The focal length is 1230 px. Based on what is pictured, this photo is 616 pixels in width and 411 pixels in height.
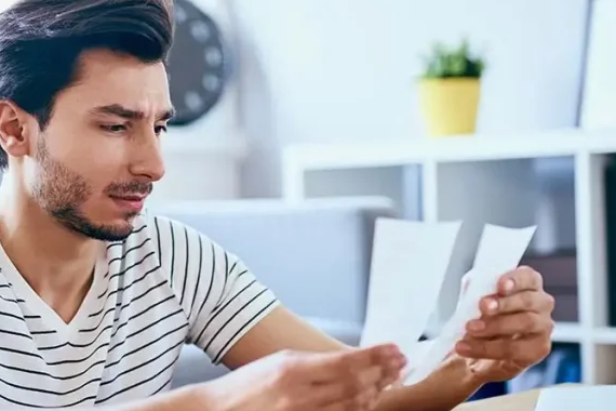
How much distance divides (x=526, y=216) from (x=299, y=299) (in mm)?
733

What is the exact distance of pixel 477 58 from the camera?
285 centimetres

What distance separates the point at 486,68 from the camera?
3.03m

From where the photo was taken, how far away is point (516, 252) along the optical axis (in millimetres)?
1168

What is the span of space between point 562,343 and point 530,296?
1.42m

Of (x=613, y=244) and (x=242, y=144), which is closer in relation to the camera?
(x=613, y=244)

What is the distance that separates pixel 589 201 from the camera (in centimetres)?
249

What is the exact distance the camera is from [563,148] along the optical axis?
99.4 inches

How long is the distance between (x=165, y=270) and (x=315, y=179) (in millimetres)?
1467

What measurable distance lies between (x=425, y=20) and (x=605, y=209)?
0.83 meters

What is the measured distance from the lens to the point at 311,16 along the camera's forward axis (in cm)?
337

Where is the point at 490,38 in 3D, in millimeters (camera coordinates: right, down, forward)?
(441, -405, 3033)

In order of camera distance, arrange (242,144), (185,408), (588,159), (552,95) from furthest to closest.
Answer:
(242,144) → (552,95) → (588,159) → (185,408)

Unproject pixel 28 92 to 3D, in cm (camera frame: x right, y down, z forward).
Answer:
(-33, -14, 146)

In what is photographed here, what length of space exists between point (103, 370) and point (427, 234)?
17.4 inches

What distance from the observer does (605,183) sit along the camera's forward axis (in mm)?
2529

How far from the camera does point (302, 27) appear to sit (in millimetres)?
3386

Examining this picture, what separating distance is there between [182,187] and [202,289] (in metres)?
1.78

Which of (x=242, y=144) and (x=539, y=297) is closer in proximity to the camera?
(x=539, y=297)

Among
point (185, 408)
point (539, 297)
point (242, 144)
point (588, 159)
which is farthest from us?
point (242, 144)

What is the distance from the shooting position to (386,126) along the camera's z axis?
321 cm

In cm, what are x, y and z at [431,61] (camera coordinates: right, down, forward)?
(28, -33, 283)

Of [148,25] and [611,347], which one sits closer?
[148,25]
